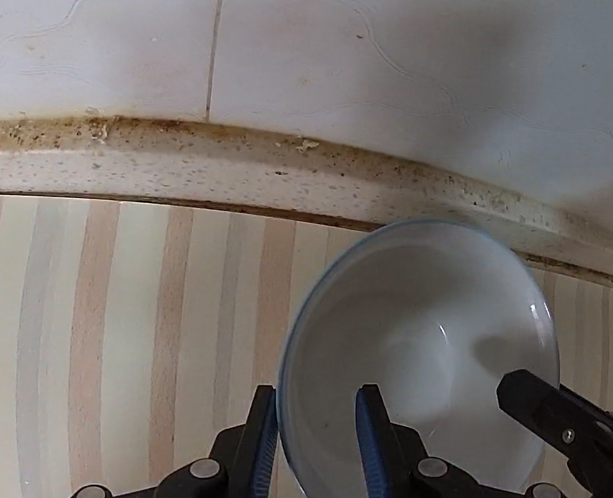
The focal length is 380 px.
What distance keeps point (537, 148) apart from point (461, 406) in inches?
4.72

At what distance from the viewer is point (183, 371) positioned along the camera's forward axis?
0.15 meters

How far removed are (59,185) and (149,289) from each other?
6.7 centimetres

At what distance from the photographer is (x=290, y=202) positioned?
0.17 meters

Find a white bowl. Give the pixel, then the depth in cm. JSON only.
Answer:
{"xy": [423, 364], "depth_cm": 15.0}

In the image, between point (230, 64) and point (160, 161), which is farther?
point (160, 161)

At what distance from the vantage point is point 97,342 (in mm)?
141

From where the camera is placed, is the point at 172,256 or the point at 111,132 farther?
the point at 172,256

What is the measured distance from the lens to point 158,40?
0.10 metres

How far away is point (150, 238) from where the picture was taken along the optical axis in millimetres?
157

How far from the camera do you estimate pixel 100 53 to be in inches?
4.01

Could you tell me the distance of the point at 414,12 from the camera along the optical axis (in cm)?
8.7

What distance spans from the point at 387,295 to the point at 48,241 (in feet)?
0.49

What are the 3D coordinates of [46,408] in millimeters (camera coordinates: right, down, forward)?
(-115, 66, 128)

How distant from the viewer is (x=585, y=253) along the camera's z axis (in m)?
0.21

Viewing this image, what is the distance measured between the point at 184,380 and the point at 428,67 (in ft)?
0.50

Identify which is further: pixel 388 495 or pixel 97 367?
pixel 97 367

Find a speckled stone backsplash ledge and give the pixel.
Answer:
(126, 153)

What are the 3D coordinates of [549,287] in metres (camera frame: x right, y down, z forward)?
(0.163, 0.022, 0.218)

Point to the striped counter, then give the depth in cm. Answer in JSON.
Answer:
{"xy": [31, 339], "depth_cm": 13.3}
